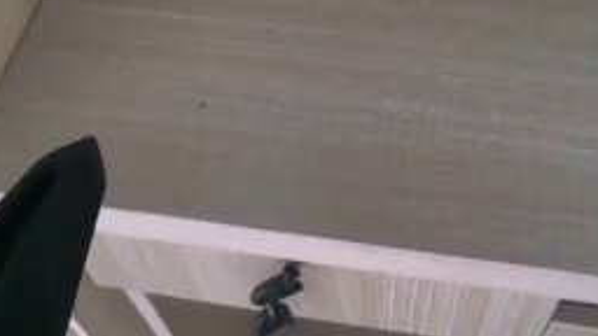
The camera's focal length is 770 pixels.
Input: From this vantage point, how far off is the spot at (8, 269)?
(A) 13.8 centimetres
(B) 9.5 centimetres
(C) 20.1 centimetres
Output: (B) 9.5 centimetres
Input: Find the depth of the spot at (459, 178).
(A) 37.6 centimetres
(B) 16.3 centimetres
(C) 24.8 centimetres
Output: (A) 37.6 centimetres
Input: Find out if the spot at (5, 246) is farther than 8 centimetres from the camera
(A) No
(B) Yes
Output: (B) Yes
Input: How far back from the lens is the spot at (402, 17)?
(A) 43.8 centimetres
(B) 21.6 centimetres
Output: (A) 43.8 centimetres
